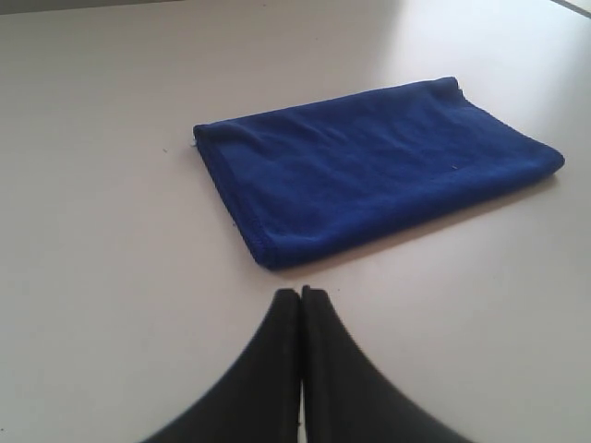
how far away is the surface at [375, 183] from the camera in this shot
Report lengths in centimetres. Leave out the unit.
35.7
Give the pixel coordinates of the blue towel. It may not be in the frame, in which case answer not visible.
[369, 165]
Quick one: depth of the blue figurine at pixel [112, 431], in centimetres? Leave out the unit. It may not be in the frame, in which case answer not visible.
not visible
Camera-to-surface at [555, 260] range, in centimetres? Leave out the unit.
32.7
